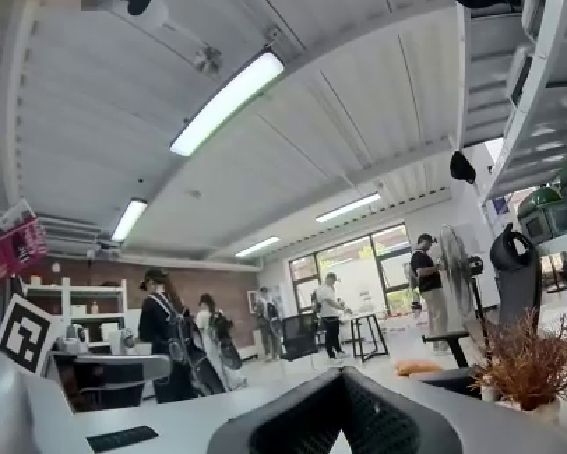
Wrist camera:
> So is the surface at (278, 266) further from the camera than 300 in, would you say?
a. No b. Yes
a.
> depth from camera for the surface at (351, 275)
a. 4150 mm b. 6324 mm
a.
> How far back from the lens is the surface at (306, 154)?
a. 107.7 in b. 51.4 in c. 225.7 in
a.
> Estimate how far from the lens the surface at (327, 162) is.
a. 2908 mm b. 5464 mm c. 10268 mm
a.
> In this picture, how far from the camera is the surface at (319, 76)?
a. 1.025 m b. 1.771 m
b.
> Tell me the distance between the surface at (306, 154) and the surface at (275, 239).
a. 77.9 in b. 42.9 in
a.
